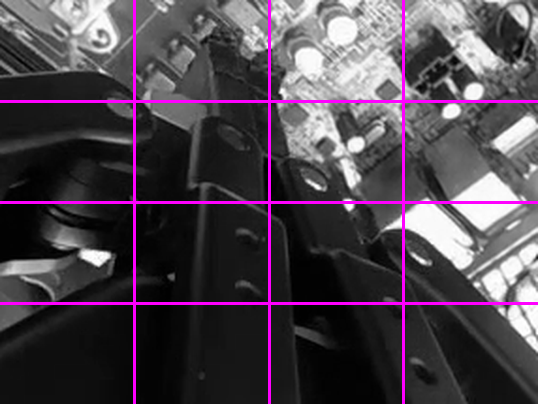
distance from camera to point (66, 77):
0.109 metres
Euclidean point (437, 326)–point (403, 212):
0.106 metres
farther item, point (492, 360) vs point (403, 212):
Point (403, 212)
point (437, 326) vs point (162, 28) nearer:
Point (437, 326)
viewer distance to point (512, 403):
0.102 metres
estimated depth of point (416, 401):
0.081 metres
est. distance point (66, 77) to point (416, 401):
0.066 metres
